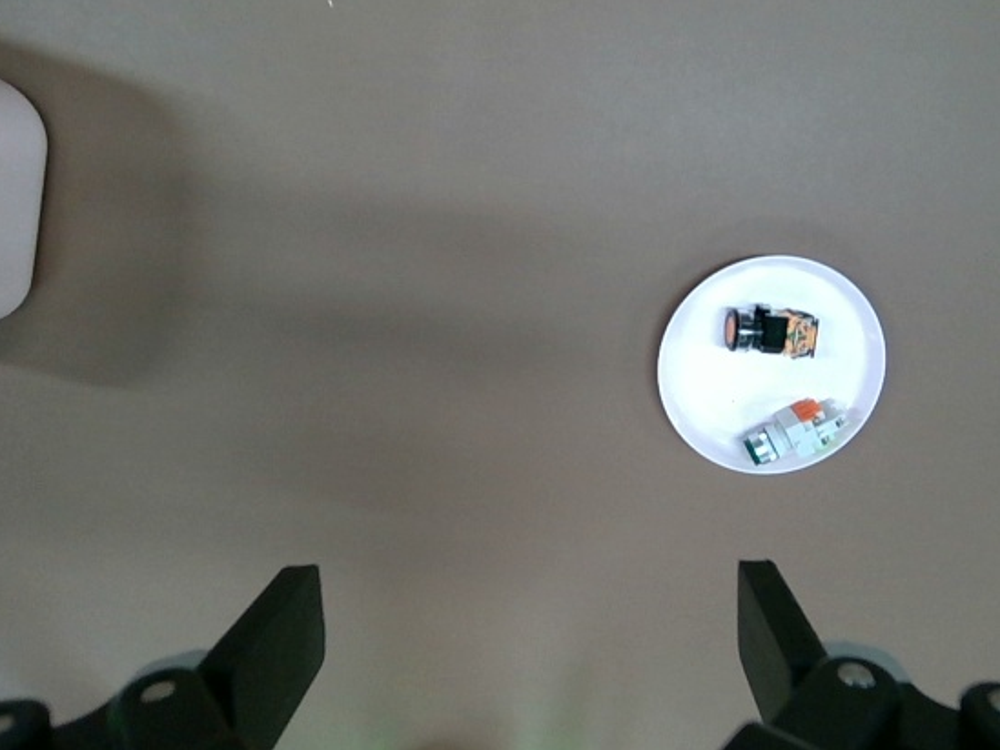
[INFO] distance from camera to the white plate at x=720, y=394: 59.2 cm
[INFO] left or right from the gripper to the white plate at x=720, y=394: Right
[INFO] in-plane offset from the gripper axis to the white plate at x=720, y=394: Right by 13.6 cm and down by 5.2 cm
